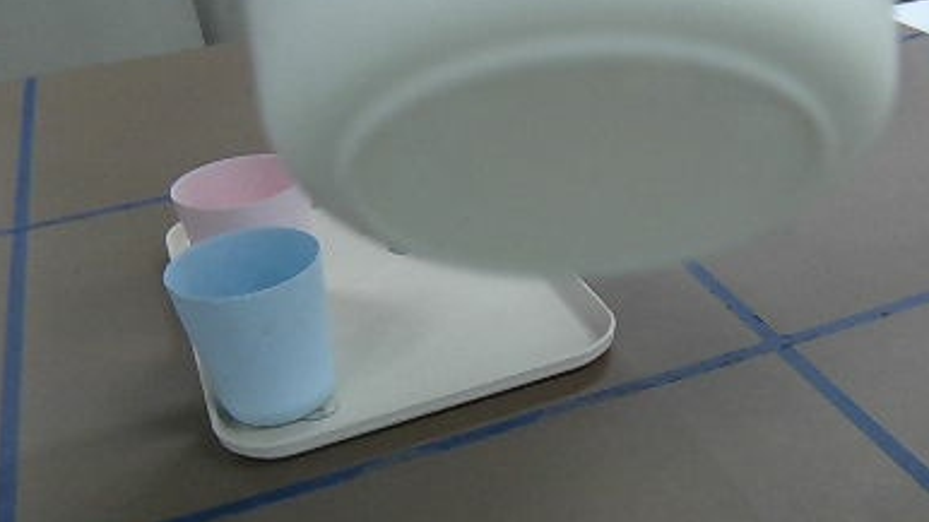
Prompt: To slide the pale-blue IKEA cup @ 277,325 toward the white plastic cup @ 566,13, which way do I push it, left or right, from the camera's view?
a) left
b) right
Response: b

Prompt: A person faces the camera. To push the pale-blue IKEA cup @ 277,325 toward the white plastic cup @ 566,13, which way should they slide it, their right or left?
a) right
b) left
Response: b

